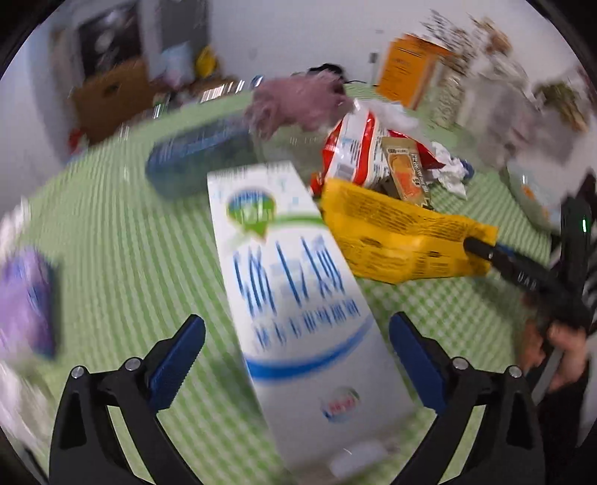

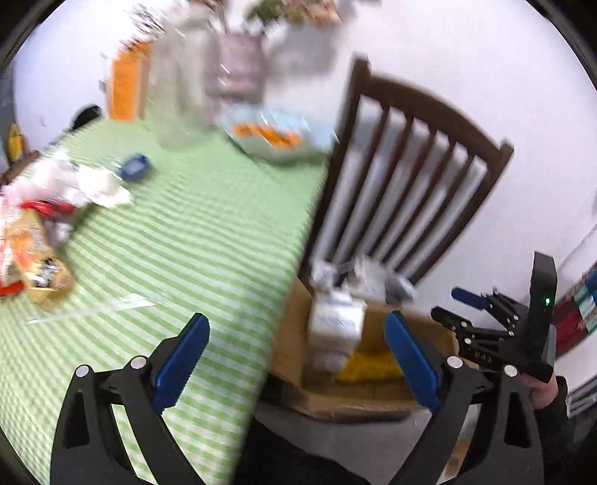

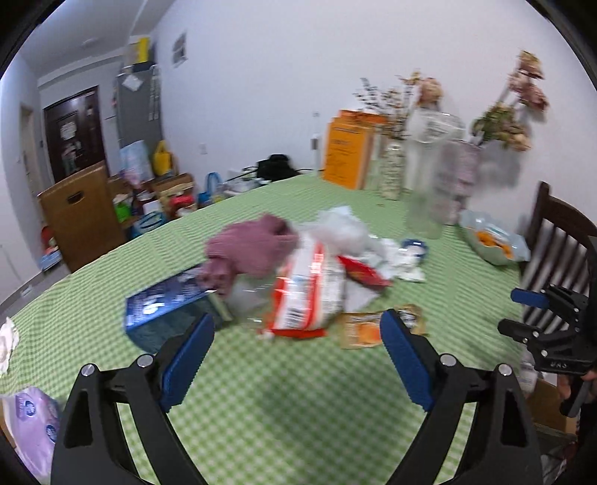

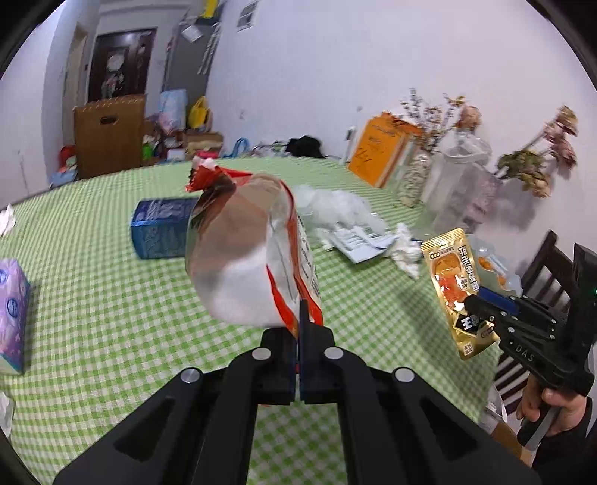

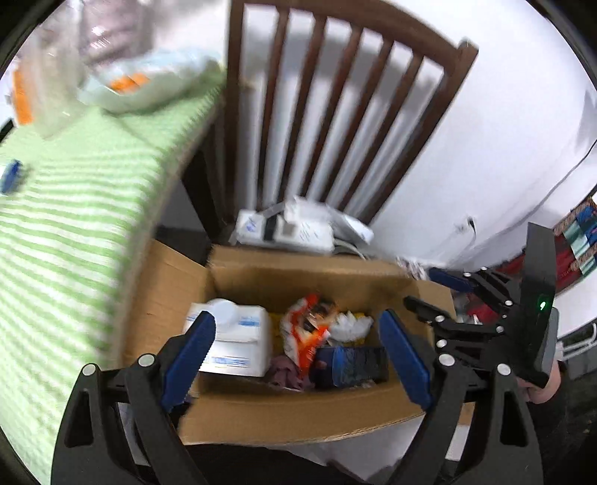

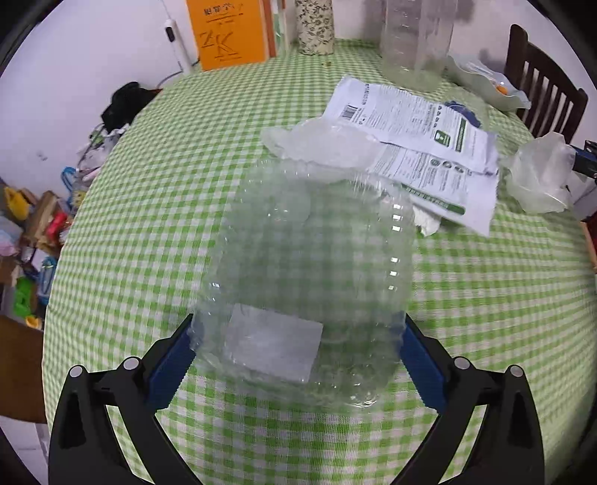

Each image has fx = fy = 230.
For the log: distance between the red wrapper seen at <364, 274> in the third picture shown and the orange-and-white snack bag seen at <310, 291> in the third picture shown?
0.086 m
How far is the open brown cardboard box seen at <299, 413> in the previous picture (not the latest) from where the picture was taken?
0.170 m
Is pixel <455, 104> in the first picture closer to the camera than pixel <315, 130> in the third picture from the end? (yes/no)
yes
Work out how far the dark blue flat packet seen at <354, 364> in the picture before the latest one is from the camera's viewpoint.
0.305 m
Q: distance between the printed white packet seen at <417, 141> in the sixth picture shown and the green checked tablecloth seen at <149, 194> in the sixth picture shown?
0.252 m
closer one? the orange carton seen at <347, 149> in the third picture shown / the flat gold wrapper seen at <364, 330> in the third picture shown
the flat gold wrapper
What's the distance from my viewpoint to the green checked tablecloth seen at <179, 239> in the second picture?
0.238 m
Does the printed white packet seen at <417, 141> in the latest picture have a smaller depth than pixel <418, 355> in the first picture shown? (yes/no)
no
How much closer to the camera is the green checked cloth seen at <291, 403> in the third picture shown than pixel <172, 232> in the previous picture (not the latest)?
0.655 m
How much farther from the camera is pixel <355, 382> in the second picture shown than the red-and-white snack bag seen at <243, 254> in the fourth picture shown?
0.339 m
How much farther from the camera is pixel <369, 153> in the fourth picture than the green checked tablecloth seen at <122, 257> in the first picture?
0.510 m
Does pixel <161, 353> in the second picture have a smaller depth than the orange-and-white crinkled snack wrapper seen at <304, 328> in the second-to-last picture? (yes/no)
yes
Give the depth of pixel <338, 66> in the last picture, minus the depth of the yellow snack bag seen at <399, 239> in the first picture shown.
0.094 m
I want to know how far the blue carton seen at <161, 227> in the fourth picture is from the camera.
0.237 m
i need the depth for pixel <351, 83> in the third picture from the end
0.809 m
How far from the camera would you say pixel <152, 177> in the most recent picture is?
0.201 m
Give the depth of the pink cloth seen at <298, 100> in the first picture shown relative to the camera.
0.190 m
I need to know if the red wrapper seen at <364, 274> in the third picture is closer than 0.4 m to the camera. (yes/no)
yes
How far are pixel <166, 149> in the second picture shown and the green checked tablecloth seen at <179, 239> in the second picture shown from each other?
0.252 m
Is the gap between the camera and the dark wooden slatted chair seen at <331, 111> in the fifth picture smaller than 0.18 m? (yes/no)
no
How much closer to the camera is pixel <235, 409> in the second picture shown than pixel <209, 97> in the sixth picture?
0.127 m
